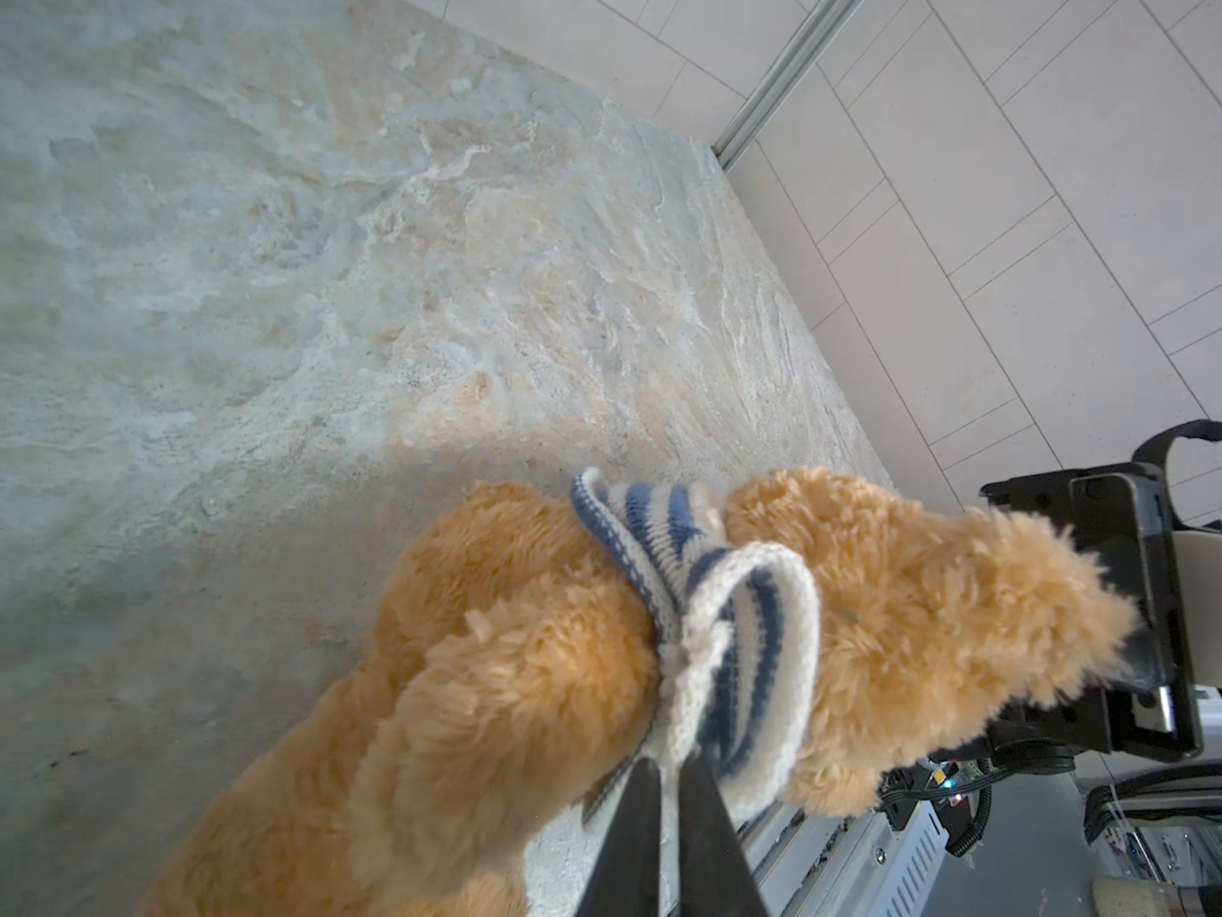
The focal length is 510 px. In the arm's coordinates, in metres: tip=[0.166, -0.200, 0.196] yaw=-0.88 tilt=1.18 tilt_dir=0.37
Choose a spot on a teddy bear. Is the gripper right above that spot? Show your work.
Teddy bear: pixel (512, 682)
Spot straight below the gripper: (603, 796)
Offset right in the image ~ -0.024 m
Offset up in the image ~ 0.018 m
Image right, in the arm's axes = (cos(yaw), sin(yaw)) = (cos(-0.88), sin(-0.88)) = (0.637, -0.771)
Image up, in the arm's axes = (-sin(yaw), cos(yaw)) = (0.771, 0.637)
Move = offset right * image right + offset up * image up = -0.024 * (0.637, -0.771) + 0.018 * (0.771, 0.637) = (-0.001, 0.030) m
Goal = tip + move = (0.166, -0.200) + (-0.001, 0.030) = (0.165, -0.170) m
Length of the move = sqrt((-0.001)**2 + 0.030**2) = 0.030 m
Lined up (within 0.02 m)? 0.030 >= 0.02, so no
